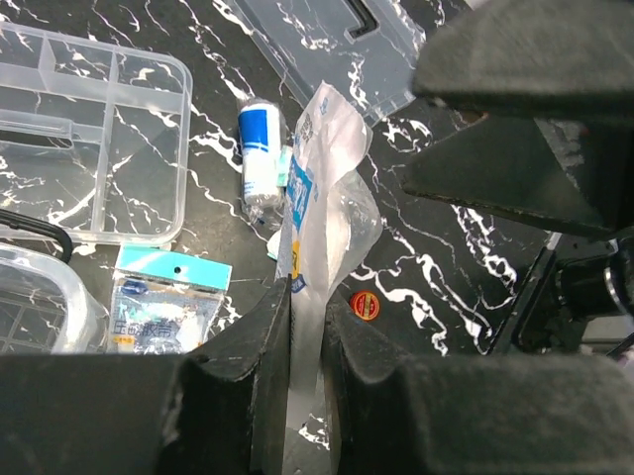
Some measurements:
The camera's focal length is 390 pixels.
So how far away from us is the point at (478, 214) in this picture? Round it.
~41 centimetres
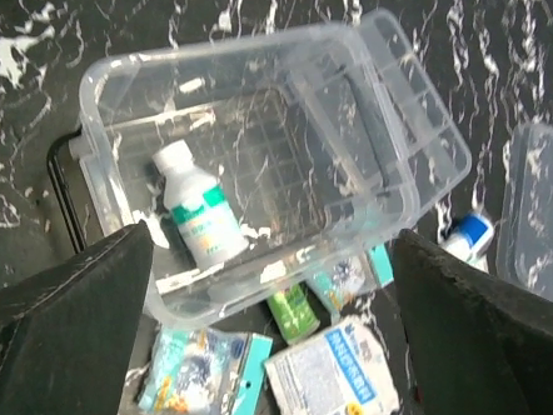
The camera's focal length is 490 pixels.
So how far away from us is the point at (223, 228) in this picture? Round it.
~38 centimetres
